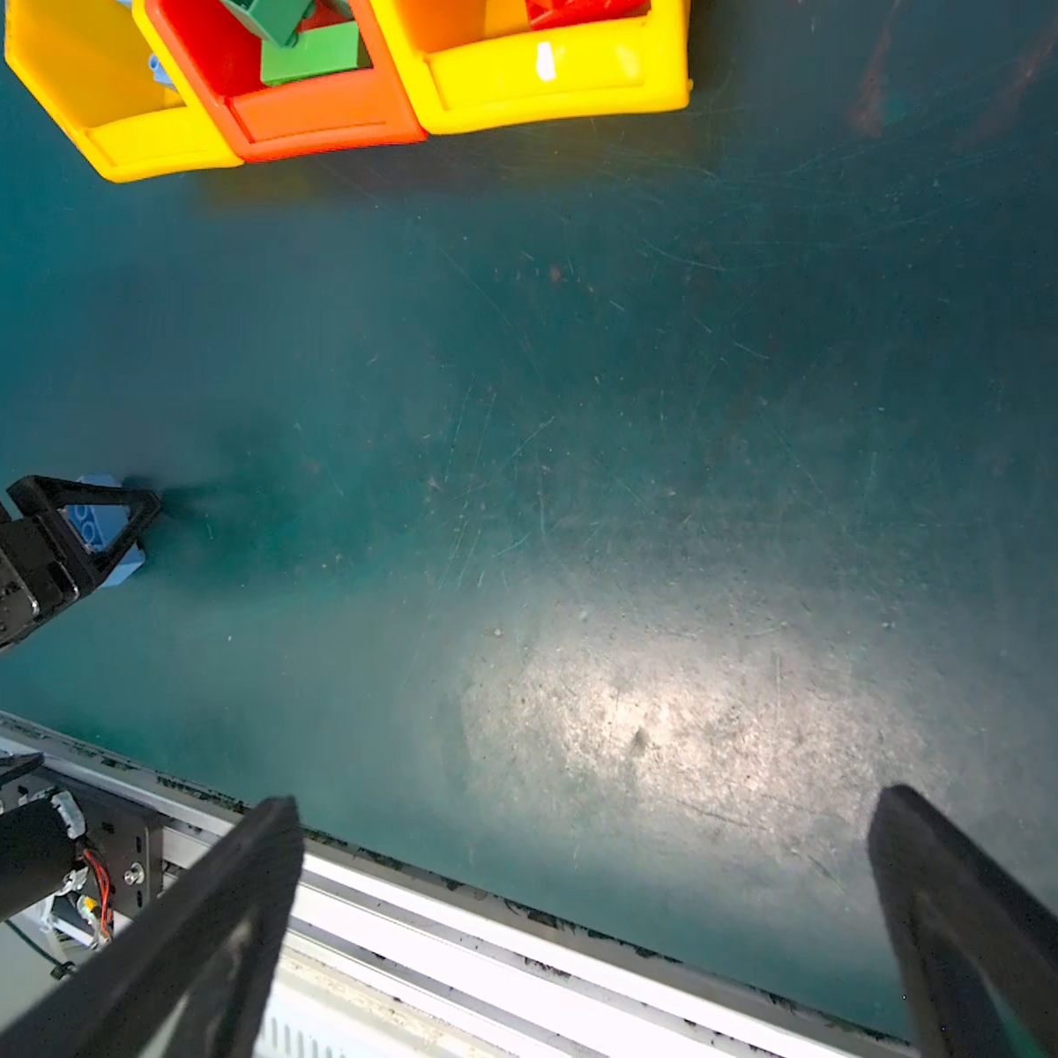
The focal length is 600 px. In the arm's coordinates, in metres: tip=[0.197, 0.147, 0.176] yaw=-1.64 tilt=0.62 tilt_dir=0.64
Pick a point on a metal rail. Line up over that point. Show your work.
Metal rail: at (448, 923)
Going straight down, the gripper lands at: (725, 623)
Error right in the image ≈ -0.137 m
Error up in the image ≈ -0.154 m
Image right, in the arm's axes = (cos(yaw), sin(yaw)) = (cos(-1.64), sin(-1.64)) = (-0.069, -0.998)
Image up, in the arm's axes = (-sin(yaw), cos(yaw)) = (0.998, -0.069)
Move = error right · image right + error up · image up = -0.137 · (-0.069, -0.998) + (-0.154) · (0.998, -0.069) = (-0.144, 0.147) m
Goal = tip + move = (0.197, 0.147) + (-0.144, 0.147) = (0.053, 0.294) m
Distance to move = √((-0.144)² + 0.147²) = 0.206 m
Lined up already (within 0.02 m)? 0.206 ≥ 0.02, so no
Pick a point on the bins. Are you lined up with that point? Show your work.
Bins: at (346, 99)
Going straight down, the gripper lands at: (725, 623)
Error right in the image ≈ -0.158 m
Error up in the image ≈ 0.215 m
Image right, in the arm's axes = (cos(yaw), sin(yaw)) = (cos(-1.64), sin(-1.64)) = (-0.069, -0.998)
Image up, in the arm's axes = (-sin(yaw), cos(yaw)) = (0.998, -0.069)
Move = error right · image right + error up · image up = -0.158 · (-0.069, -0.998) + 0.215 · (0.998, -0.069) = (0.225, 0.143) m
Goal = tip + move = (0.197, 0.147) + (0.225, 0.143) = (0.422, 0.290) m
Distance to move = √(0.225² + 0.143²) = 0.267 m
Lined up (within 0.02 m)? 0.267 ≥ 0.02, so no
